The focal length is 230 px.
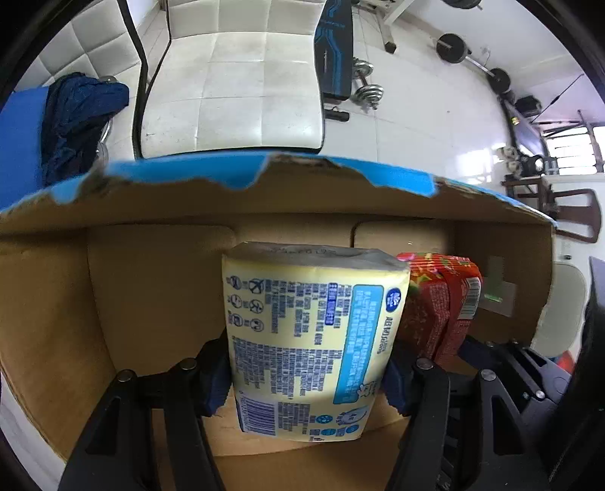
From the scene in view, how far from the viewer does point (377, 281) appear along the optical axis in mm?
72

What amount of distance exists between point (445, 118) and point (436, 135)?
0.21 m

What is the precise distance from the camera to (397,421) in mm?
208

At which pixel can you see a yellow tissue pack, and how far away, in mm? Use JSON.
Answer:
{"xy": [310, 340], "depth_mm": 76}

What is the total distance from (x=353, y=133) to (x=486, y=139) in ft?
4.18

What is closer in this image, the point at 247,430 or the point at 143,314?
the point at 247,430

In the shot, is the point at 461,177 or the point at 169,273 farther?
the point at 461,177

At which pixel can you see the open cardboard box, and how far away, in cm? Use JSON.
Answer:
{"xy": [151, 286], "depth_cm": 13.3}

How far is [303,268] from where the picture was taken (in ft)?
0.23

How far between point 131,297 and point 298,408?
0.439 feet

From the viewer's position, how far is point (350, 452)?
173mm

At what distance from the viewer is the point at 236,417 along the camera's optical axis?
0.523ft

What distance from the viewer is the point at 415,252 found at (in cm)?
17.5

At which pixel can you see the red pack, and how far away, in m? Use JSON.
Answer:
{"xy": [442, 302], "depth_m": 0.106}

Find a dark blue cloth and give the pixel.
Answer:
(79, 113)

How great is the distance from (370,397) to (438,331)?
5.3 centimetres

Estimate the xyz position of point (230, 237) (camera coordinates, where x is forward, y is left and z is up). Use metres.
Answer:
(0.141, 0.047, 0.013)

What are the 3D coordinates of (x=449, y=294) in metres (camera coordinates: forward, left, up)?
(0.107, -0.078, -0.020)

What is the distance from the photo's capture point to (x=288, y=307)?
0.241 feet

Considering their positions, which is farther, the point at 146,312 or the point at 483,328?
the point at 483,328

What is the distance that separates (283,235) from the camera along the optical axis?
0.490 ft
